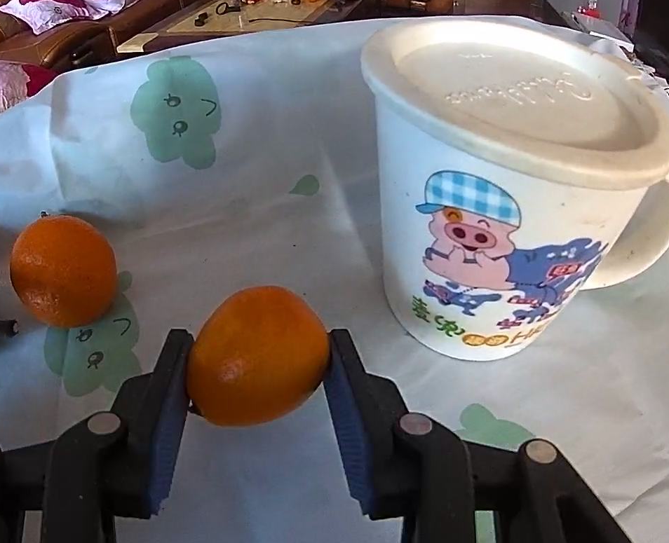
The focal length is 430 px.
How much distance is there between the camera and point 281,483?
12.4 centimetres

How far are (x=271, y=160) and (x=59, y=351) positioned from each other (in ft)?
0.430

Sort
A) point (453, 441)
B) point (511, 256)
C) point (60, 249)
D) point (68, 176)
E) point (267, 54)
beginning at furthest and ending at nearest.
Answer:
point (267, 54), point (68, 176), point (60, 249), point (511, 256), point (453, 441)

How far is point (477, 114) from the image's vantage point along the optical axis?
0.328ft

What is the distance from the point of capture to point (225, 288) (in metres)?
0.175

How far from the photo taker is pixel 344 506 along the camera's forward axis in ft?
0.394

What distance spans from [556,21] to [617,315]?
12.426 ft

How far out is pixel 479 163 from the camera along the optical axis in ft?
0.289

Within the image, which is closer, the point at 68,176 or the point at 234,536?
the point at 234,536

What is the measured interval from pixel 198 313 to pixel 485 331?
10.9 cm

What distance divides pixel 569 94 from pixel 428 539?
12.3 centimetres

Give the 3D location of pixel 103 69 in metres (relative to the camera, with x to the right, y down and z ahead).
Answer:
(-0.125, -0.112, 0.195)

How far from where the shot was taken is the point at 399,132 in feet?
0.335

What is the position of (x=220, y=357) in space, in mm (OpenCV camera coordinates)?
(-27, 21, 99)

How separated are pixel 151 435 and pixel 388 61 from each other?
0.107 m

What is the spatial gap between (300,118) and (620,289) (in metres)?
0.171

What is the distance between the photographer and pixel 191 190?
19.7 centimetres

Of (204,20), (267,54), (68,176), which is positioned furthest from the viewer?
(204,20)

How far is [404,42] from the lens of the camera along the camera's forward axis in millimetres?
120

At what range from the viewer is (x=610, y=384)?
14.2 centimetres

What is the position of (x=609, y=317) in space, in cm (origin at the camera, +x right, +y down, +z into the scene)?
(12.0, 2.2, 15.8)

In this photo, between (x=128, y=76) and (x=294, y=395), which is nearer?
(x=294, y=395)

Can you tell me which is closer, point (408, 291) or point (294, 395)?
point (294, 395)
